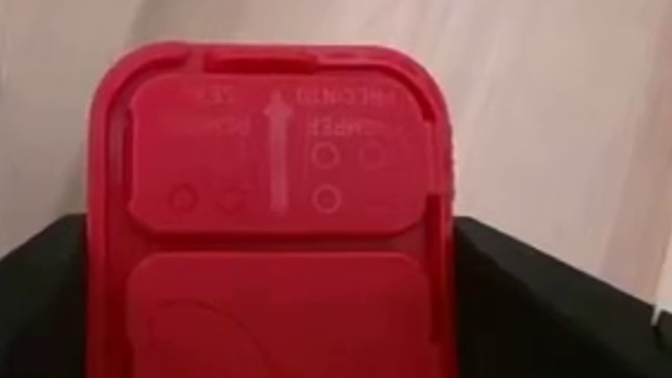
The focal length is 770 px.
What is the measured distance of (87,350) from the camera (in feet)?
0.307

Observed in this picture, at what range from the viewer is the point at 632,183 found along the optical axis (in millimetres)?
203

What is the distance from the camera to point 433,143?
0.103 metres

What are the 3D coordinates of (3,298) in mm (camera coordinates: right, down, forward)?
(-34, 11, 76)

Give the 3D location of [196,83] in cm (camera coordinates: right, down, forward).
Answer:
(-1.8, -1.3, 9.6)

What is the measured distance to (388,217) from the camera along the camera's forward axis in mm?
100

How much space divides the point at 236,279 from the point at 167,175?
1.5cm

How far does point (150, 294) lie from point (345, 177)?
2.8cm

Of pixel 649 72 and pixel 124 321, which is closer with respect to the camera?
pixel 124 321

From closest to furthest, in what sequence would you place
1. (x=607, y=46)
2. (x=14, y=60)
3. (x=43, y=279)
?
(x=43, y=279), (x=14, y=60), (x=607, y=46)

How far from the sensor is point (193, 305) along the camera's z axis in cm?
9.4

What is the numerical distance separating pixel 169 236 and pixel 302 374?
2.3 centimetres

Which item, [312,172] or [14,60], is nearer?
[312,172]

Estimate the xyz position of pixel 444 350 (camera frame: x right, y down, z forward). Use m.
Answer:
(0.013, 0.020, 0.101)

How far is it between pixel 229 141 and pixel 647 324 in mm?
49

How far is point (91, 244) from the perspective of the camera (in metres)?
0.094

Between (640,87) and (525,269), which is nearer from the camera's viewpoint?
(525,269)

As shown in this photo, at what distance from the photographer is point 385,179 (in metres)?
0.100

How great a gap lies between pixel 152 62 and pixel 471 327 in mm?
51

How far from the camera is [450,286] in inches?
4.04

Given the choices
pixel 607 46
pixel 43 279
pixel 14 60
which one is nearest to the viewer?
pixel 43 279

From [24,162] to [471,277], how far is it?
11.2cm

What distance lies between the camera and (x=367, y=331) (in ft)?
0.322
